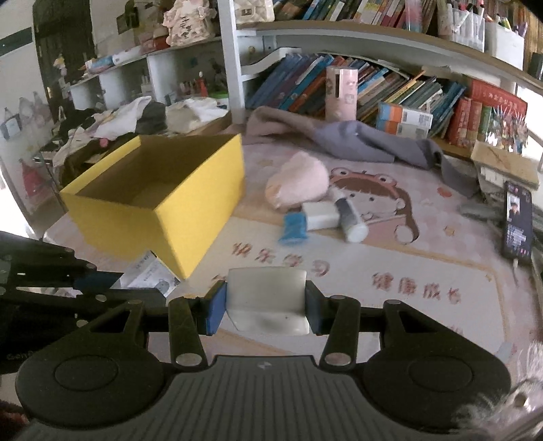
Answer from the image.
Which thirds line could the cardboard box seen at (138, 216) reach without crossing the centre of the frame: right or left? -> left
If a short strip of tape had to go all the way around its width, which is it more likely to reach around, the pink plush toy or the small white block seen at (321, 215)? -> the small white block
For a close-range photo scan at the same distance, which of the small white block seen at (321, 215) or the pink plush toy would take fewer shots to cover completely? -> the small white block
